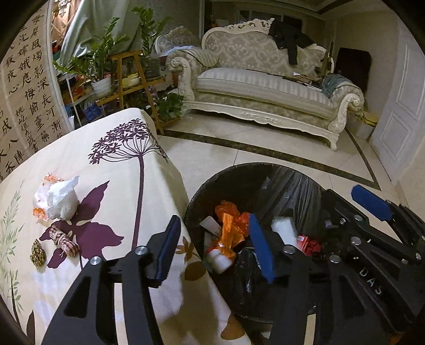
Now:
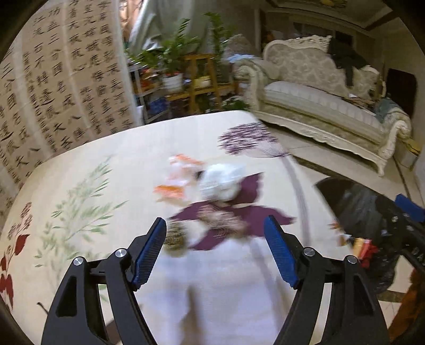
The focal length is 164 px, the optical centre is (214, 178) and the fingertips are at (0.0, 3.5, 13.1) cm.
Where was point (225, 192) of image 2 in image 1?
[61, 210]
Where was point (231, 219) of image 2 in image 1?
[62, 239]
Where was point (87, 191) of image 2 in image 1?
[8, 218]
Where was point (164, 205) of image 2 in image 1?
[39, 226]
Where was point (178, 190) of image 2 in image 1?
[42, 212]
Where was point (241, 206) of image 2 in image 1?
[81, 224]
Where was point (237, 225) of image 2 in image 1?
[65, 245]
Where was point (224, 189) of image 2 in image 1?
[59, 208]
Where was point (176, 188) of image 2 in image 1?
[41, 210]
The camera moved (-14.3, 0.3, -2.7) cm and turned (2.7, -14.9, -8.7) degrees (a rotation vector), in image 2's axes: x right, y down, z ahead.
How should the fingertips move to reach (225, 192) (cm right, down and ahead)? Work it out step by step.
Same point in image 1: (61, 210)
Lens distortion: too large to triangulate
Estimated depth: about 17.4 cm
Right of the camera = (x - centre x) * depth / focal length = (225 - 214) * 17.4 / 164 = 1.2 cm
Down from the camera = (y - centre y) * depth / focal length = (192 - 178) * 17.4 / 164 = 1.5 cm
Offset = (right, down, depth) - fingertips = (1.2, 1.5, 17.4) - (0.0, 3.5, 13.1) = (1.2, -2.0, 4.3) cm
If I closed now, would that point be between the fingertips? no
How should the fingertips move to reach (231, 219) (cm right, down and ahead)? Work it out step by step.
Same point in image 1: (62, 239)
Lens distortion: too large to triangulate
Estimated depth: about 16.0 cm
Right of the camera = (x - centre x) * depth / focal length = (231 - 214) * 16.0 / 164 = 1.7 cm
Down from the camera = (y - centre y) * depth / focal length = (219 - 178) * 16.0 / 164 = 4.0 cm
Offset = (right, down, depth) - fingertips = (1.7, 4.0, 16.0) - (0.0, 3.5, 13.1) = (1.7, 0.5, 2.9) cm
If I closed now, would that point be between the fingertips? no
